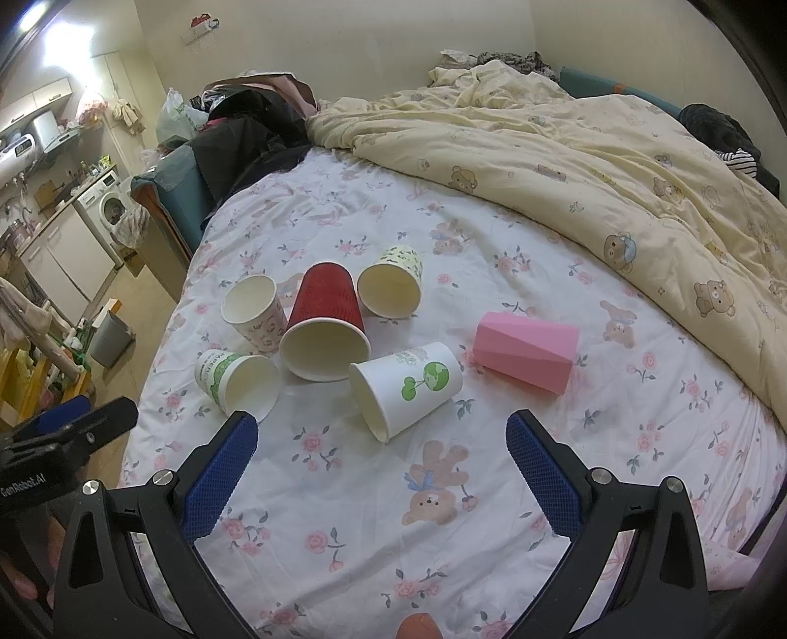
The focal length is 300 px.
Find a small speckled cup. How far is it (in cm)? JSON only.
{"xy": [391, 288], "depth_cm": 32.3}
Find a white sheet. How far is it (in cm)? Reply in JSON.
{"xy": [492, 492], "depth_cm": 20.6}
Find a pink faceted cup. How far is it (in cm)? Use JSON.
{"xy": [524, 352], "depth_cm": 23.9}
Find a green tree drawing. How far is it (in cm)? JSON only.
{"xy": [406, 386], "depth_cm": 22.7}
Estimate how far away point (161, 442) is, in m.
0.269
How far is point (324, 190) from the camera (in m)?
0.588
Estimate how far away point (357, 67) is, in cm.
104.5
